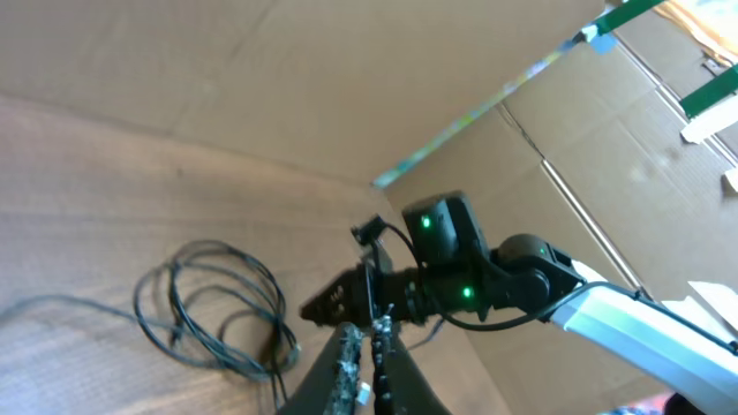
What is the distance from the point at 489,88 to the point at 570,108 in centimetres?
21.8

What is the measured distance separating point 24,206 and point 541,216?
3.366 feet

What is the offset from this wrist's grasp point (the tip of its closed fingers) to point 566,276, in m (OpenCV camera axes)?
(0.185, 0.030, 0.253)

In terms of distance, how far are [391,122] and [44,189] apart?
0.69 m

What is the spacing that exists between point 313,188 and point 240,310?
411 mm

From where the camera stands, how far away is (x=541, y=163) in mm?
1013

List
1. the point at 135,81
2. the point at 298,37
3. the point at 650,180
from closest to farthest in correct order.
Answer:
the point at 135,81
the point at 298,37
the point at 650,180

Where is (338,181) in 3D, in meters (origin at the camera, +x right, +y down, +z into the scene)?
(-0.085, -0.072, 1.005)

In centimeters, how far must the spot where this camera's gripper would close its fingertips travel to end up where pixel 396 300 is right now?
33.4

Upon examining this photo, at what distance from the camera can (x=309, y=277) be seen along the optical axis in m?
0.67

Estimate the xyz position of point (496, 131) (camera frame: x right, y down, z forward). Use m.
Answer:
(0.364, -0.220, 1.078)

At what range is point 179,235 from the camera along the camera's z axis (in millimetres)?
502

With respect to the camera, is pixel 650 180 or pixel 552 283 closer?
pixel 552 283

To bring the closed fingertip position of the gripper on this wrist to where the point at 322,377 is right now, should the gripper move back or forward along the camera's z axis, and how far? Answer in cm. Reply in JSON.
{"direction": "back", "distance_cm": 3.1}

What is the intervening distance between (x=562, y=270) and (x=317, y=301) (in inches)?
10.66

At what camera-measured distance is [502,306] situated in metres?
0.37

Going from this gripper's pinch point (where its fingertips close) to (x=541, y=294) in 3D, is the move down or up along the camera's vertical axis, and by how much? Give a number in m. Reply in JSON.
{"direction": "down", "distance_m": 0.046}

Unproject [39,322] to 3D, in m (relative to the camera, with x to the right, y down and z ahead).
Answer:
(-0.294, 0.101, 0.330)

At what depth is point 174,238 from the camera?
495 millimetres

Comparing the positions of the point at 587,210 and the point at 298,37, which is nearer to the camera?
the point at 298,37

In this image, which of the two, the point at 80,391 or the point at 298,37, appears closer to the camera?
the point at 80,391

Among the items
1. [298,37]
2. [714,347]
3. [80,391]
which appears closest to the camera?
[80,391]

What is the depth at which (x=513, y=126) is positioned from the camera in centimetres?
105.6

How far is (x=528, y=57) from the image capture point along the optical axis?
96.8 centimetres

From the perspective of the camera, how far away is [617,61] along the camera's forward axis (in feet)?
3.08

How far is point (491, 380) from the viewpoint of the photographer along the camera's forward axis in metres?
1.03

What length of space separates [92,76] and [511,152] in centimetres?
95.1
